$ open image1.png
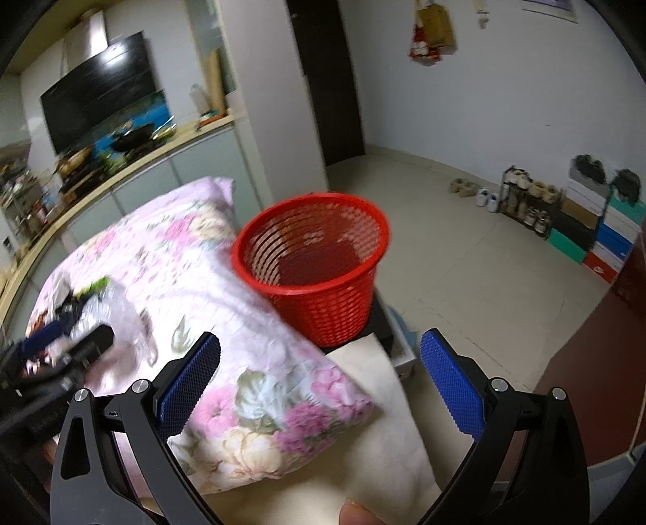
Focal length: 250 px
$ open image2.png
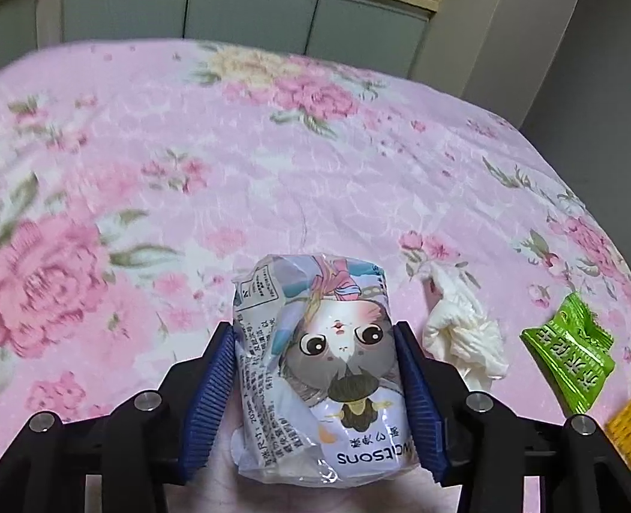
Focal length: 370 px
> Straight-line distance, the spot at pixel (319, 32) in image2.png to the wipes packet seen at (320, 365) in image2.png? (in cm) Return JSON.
{"answer_cm": 108.6}
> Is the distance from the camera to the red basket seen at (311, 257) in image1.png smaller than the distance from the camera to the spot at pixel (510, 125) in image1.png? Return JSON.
{"answer": true}
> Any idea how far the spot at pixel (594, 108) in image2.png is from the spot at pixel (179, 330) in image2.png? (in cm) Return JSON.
{"answer_cm": 241.1}
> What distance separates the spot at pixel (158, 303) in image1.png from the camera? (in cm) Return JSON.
{"answer_cm": 24.3}
